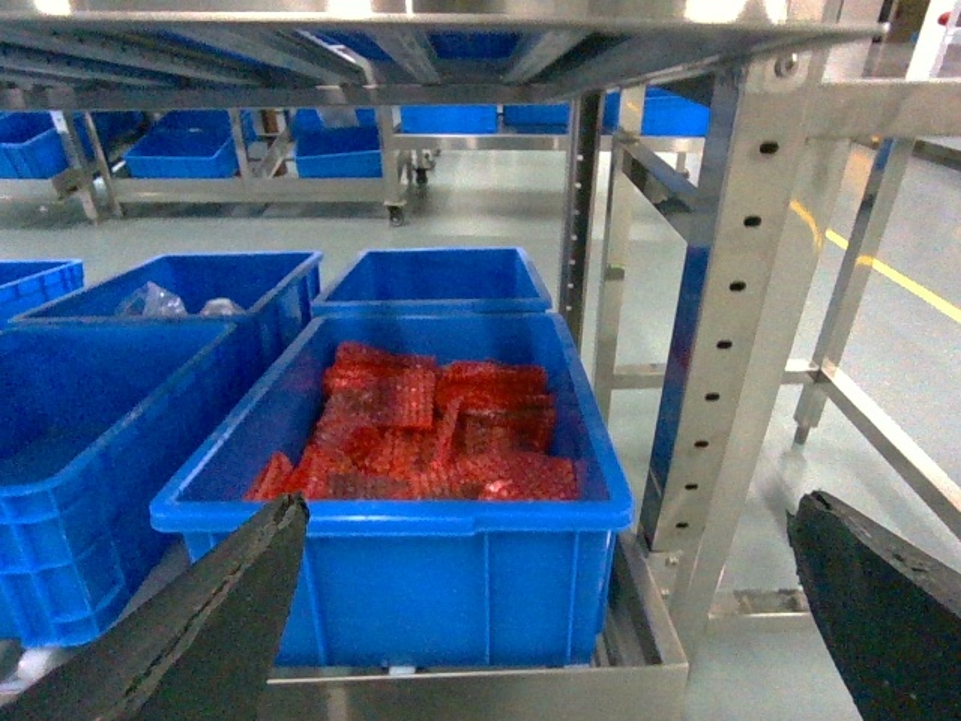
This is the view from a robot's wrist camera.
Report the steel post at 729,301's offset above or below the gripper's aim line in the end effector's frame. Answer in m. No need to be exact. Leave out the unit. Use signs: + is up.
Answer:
-0.11
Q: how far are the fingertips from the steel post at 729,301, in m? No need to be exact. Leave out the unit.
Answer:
0.39
